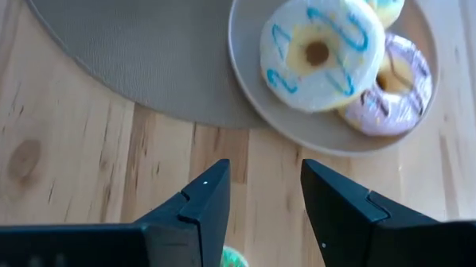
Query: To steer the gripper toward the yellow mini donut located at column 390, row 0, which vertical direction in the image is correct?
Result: up
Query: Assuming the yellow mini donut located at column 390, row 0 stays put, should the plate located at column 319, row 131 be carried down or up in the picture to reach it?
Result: up
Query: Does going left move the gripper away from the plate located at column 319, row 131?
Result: Yes
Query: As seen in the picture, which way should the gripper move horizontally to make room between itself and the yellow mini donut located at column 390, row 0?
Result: left
